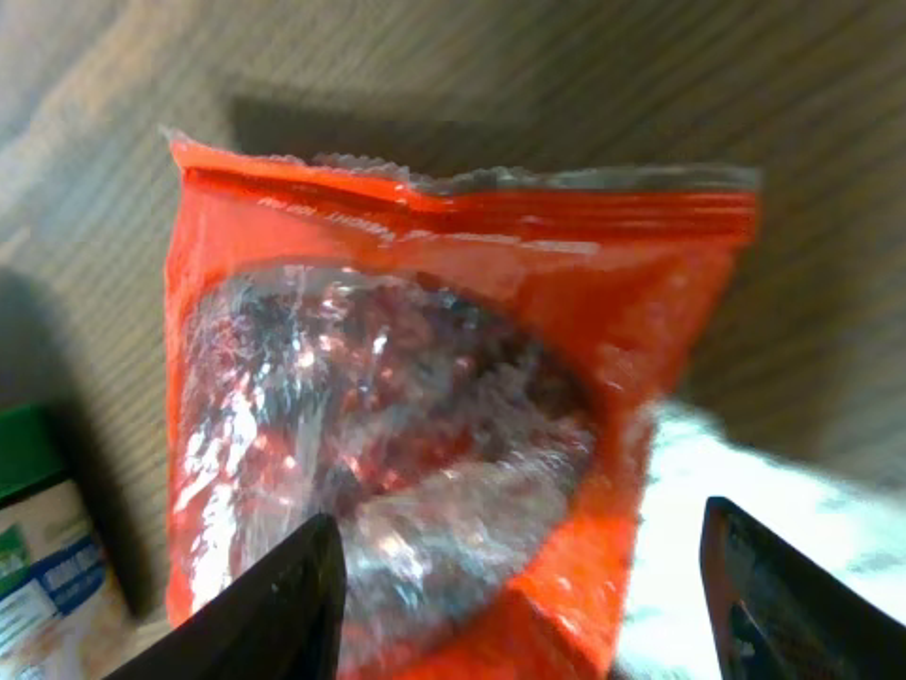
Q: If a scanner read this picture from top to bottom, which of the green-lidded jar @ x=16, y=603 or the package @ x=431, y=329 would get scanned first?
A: the package
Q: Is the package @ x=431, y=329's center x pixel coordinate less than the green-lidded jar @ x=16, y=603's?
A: no
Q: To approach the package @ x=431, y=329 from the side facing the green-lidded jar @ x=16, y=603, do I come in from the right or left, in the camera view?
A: left
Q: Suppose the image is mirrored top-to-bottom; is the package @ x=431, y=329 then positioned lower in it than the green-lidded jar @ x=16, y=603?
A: yes
